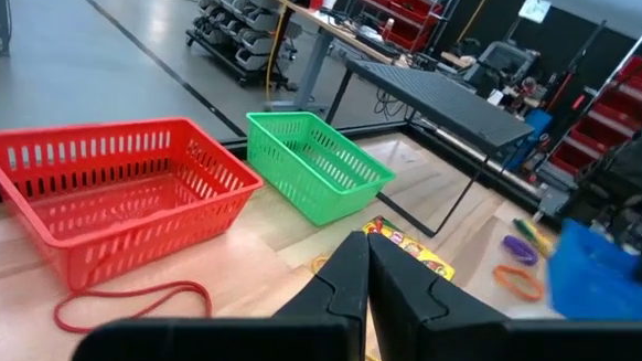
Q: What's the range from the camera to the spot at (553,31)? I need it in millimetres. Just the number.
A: 3827
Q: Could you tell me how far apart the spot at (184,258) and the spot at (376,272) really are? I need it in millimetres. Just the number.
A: 228
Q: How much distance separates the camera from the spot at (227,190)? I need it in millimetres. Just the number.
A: 316
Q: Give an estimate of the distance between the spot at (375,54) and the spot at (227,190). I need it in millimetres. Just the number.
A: 2117
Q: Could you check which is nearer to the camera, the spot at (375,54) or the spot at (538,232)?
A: spot at (538,232)
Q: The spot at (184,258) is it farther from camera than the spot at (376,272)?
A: yes
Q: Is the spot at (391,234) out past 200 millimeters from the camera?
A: yes
